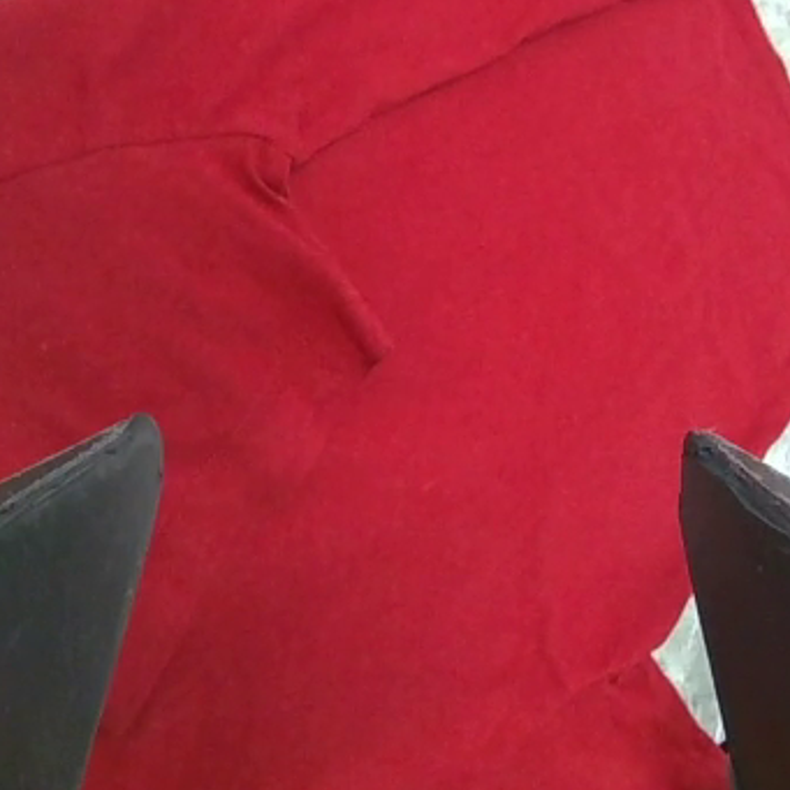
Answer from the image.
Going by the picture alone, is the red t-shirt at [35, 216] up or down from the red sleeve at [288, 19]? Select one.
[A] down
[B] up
A
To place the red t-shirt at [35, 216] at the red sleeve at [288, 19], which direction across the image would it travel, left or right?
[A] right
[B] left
A
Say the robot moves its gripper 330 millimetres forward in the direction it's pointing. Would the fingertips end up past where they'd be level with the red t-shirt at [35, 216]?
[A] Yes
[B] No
A
